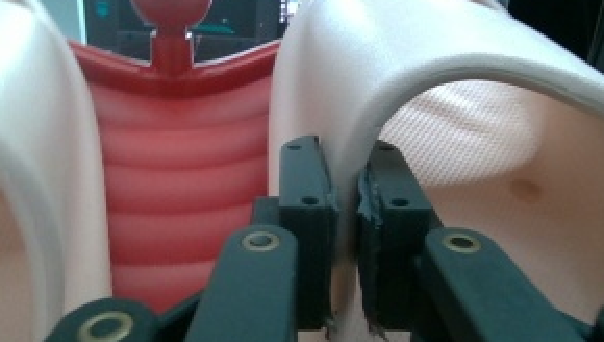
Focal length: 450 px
Operator: Please determine how far apart the spot at (498, 282) and the red ribbed rack seen at (180, 194) are. (in cm)
Robot: 12.6 centimetres
Operator: Depth of the spot at (134, 245) from the viewer, in cm?
Robot: 15.1 centimetres
Operator: Is the camera closer to the spot at (386, 163) than to the spot at (119, 1)? True or false?
Robot: True
Operator: what is distance of the red ribbed rack seen at (180, 194) to the camera
(in cm)
Robot: 16.6 centimetres
Operator: Quick one: depth of the spot at (267, 144), in cm?
Robot: 18.9 centimetres
Operator: Please determine how far apart the spot at (344, 201) and the spot at (134, 245) are. (in cm)
Robot: 8.6 centimetres
